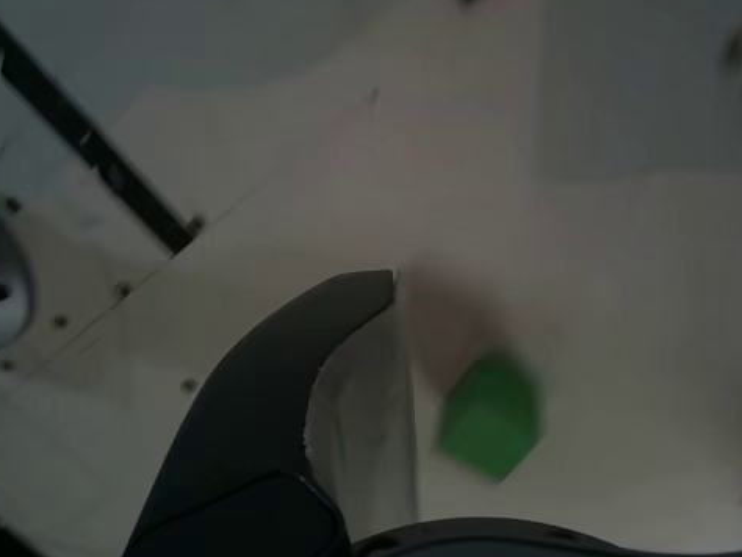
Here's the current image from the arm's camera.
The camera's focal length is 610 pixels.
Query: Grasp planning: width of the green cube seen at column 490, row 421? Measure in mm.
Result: 51 millimetres
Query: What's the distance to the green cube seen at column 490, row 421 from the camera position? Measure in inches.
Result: 11.5 inches
